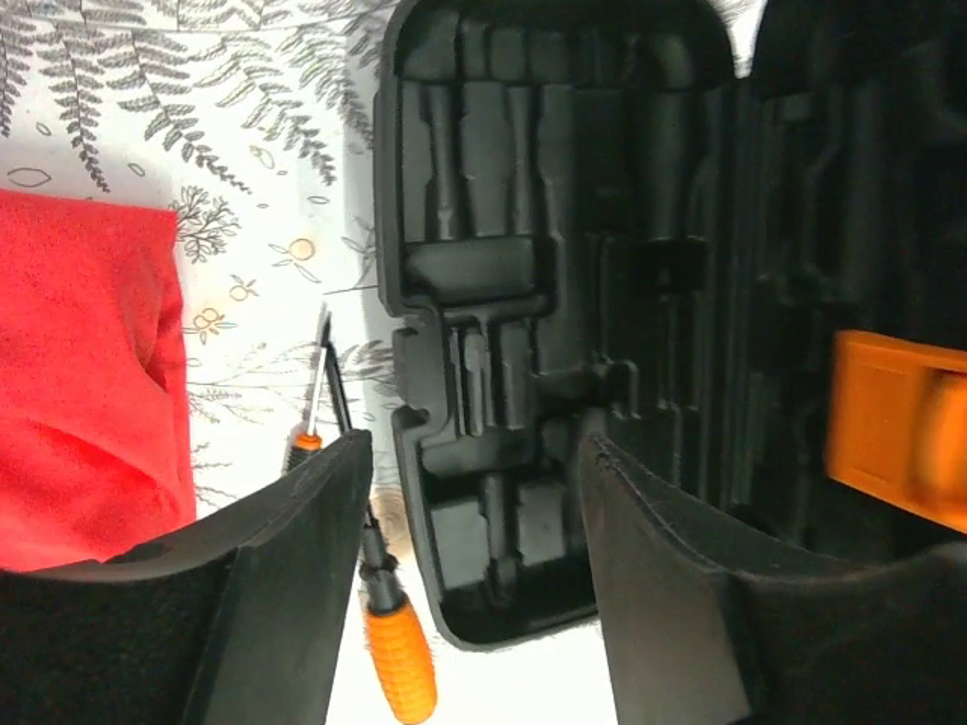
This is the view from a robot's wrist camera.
To find the orange plastic latch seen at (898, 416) in a copy of this photo flipped top-to-bottom, should you look on the right or left?
Right.
Suppose the image is cut down the middle and the two halves trade places. Would the part of the red cloth seen at (95, 453) then sit in the right-hand half?
Yes.
If an object sitting exactly at the photo's centre swapped places with the red cloth seen at (95, 453), which way would the red cloth seen at (95, 453) move, right or left?
Right.
